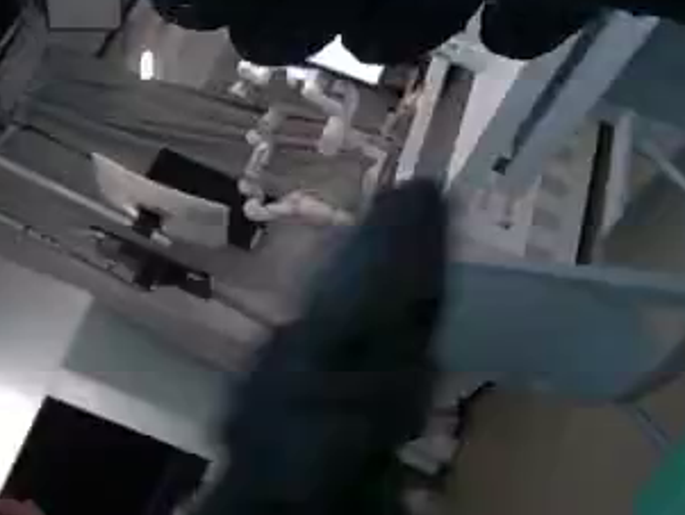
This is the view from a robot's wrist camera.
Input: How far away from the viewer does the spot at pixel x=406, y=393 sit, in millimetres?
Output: 165 mm
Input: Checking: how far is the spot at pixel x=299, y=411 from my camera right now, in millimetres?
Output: 159 mm
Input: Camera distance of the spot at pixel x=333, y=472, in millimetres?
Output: 161 mm
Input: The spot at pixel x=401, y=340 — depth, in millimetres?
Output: 162 mm
